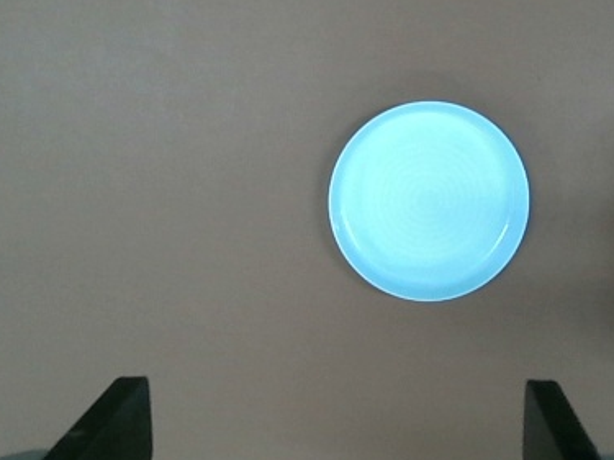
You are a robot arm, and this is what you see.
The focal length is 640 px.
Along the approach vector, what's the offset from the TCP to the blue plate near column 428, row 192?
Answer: Roughly 17.3in ahead of the tips.
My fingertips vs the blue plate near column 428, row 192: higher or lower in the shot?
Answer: In the shot, the fingertips appear lower than the blue plate near column 428, row 192.
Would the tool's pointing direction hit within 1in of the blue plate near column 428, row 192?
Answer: no
